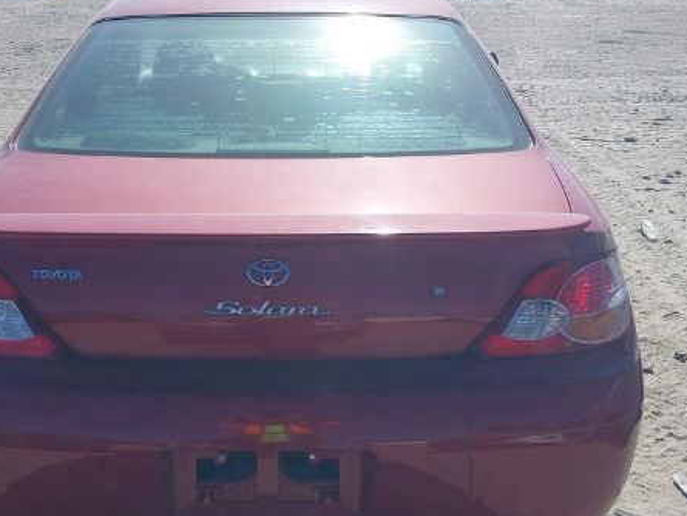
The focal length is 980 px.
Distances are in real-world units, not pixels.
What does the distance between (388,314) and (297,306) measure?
0.21m

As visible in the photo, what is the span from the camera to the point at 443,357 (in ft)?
7.74

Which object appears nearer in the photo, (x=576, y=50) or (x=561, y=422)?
(x=561, y=422)

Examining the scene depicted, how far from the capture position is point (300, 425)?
2230mm

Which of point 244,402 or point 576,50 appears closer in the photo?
point 244,402

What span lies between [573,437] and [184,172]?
1.21 m

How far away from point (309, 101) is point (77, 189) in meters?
0.86

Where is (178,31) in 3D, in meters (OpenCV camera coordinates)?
(-0.59, -0.80, 3.46)

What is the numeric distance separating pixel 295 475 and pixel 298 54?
1.56 m

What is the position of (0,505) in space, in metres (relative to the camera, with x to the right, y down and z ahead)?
(-0.82, 0.60, 2.31)

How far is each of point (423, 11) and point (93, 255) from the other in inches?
74.3

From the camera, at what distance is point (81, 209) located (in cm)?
240

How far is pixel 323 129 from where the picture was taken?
9.70ft

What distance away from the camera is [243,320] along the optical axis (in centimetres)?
226

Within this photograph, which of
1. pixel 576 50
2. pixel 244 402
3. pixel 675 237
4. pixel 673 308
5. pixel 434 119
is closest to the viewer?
pixel 244 402

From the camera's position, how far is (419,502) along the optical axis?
7.57ft

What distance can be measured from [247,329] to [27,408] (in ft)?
1.78

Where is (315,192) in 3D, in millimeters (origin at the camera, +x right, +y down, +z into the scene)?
(-73, -168, 2520)

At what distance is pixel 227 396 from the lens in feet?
7.35

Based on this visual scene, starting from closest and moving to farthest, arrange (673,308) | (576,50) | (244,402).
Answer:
(244,402) → (673,308) → (576,50)

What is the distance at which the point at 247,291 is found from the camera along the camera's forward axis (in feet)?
7.41

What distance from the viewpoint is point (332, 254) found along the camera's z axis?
2.29m
